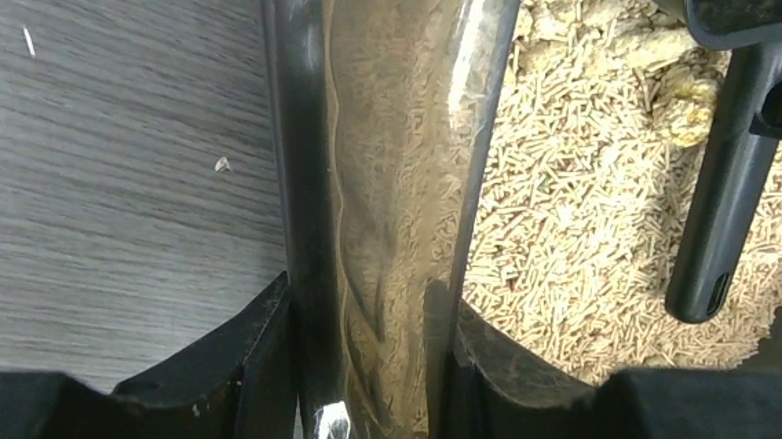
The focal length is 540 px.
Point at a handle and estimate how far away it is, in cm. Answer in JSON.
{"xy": [764, 73], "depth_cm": 16.1}
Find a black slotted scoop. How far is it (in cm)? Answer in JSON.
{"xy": [749, 11], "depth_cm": 15.2}
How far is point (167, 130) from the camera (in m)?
0.15
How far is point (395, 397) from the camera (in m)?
0.10
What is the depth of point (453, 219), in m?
0.09
